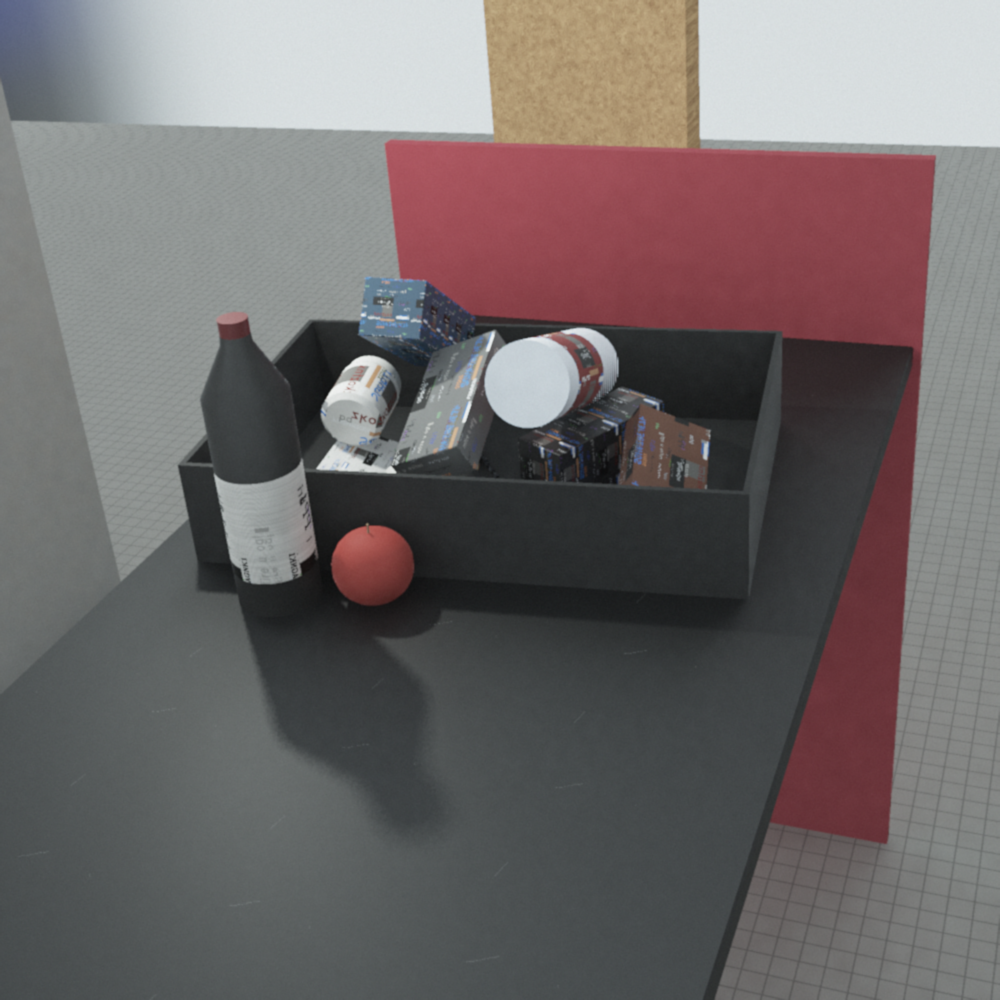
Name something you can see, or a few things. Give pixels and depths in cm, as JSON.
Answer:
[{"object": "jar", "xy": [361, 401], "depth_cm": 164.7}, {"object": "bottle", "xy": [259, 476], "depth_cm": 142.3}]

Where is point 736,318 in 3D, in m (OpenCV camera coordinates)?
(0.328, -0.252, 2.032)

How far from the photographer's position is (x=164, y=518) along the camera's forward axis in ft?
11.586

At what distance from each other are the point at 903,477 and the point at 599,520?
2.497ft

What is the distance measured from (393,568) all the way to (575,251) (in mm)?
765

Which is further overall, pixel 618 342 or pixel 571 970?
pixel 618 342

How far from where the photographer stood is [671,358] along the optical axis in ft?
5.858

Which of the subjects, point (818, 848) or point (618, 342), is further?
point (818, 848)

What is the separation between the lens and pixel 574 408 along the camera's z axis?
1.534 meters

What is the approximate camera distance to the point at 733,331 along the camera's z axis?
175.0cm

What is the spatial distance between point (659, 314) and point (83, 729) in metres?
1.051

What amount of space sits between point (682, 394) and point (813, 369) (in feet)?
0.734

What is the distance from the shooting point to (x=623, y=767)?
4.115 ft

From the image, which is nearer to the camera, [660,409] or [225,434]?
[225,434]

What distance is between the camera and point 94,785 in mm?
1287

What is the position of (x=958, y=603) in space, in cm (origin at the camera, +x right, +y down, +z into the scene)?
(92.7, 20.9, 296.5)

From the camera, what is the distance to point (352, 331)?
1.874 m

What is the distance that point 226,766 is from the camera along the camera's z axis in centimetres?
129.6
